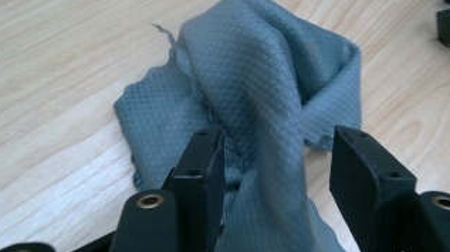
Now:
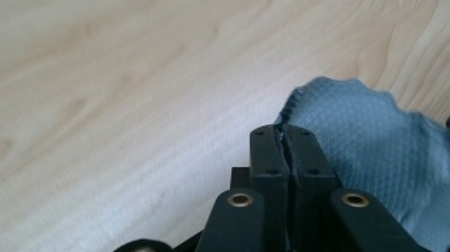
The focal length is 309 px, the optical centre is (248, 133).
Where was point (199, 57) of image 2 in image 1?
out of view
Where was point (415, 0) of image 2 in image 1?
out of view
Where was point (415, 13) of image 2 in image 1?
out of view
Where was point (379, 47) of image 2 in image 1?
out of view
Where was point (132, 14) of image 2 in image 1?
out of view
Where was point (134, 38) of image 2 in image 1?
out of view
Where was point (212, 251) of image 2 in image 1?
on the gripper
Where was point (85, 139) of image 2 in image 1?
out of view
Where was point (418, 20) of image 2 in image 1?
out of view
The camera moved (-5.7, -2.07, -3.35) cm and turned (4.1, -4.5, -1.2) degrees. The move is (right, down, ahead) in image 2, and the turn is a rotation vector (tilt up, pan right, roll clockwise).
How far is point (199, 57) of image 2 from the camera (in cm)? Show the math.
Same point in image 1: out of view, so can't triangulate
Depth by eye ≈ 23.9 cm
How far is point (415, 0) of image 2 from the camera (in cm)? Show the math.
Same point in image 1: out of view, so can't triangulate
Depth by eye ≈ 29.8 cm
